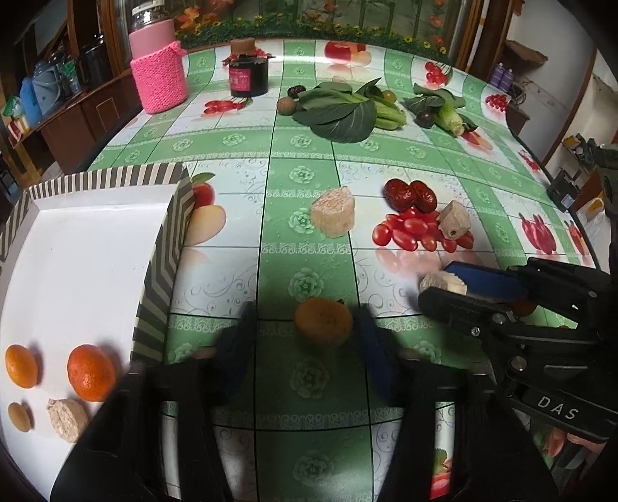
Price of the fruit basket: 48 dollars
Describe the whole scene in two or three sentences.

A table with a green and white patterned covering holds leafy green vegetables, red fruits, pale chunks and a dark jar, with a white striped-edge box of items on the left. Black gripper fingers reach in from the bottom around a round brownish object, and another black device marked DAS comes in from the right. Shelves and household clutter are visible in the background.

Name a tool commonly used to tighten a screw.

A screwdriver

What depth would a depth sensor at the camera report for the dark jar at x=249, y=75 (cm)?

24.8

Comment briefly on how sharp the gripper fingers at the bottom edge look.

Blurry and out of focus

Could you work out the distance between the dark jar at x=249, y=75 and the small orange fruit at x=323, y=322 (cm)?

31.6

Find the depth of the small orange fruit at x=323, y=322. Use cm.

10.3

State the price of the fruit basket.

48 dollars

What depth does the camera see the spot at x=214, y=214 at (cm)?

16.0

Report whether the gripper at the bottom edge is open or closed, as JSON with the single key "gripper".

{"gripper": "open"}

